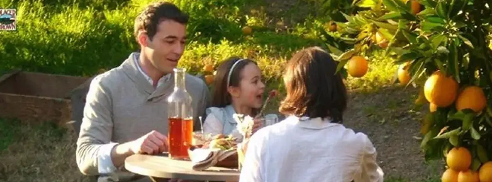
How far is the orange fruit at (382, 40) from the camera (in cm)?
397.3
